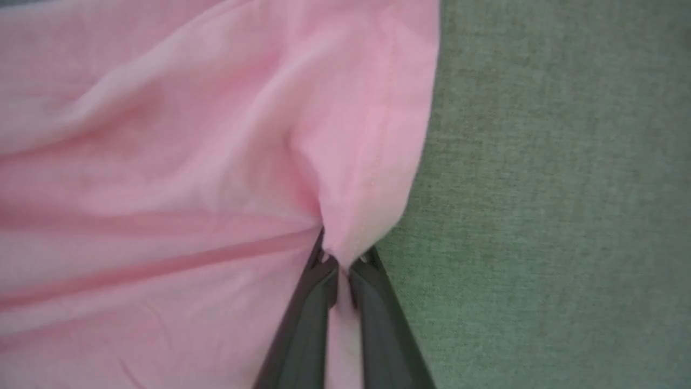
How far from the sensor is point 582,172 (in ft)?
0.325

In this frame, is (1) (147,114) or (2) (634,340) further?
(2) (634,340)

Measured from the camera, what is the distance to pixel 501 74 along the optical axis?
0.093 metres

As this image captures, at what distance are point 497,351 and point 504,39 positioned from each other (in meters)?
0.122

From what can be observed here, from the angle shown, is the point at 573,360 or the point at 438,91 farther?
the point at 573,360

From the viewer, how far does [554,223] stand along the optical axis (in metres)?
0.101

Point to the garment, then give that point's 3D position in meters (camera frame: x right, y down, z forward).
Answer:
(178,162), at (-0.056, -0.010, 0.089)

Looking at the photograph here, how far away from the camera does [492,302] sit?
105mm

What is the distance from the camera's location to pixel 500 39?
91 millimetres

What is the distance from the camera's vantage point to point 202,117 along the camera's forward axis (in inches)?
3.53

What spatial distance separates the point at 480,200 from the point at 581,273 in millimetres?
56

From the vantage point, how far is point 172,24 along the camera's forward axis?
0.082 m

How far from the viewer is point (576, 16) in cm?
9.2

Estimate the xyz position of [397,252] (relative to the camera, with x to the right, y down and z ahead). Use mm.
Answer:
(20, 22, 99)

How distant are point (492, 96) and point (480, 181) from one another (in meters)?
0.031

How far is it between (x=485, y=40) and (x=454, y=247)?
0.074 metres

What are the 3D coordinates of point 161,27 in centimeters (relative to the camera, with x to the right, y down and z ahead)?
(-5.8, -5.3, 8.2)
